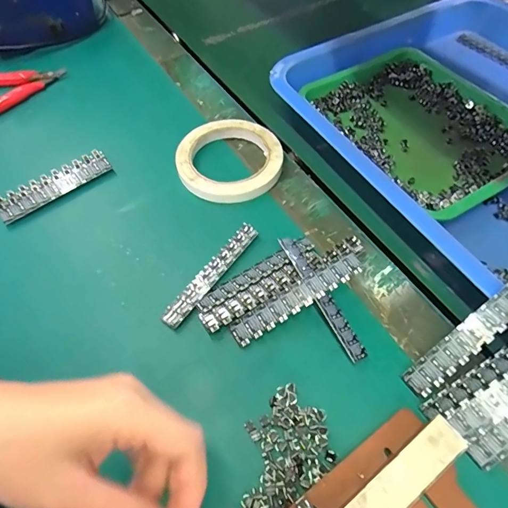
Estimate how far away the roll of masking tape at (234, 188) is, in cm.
40.2
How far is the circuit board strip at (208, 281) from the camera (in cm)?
33.2
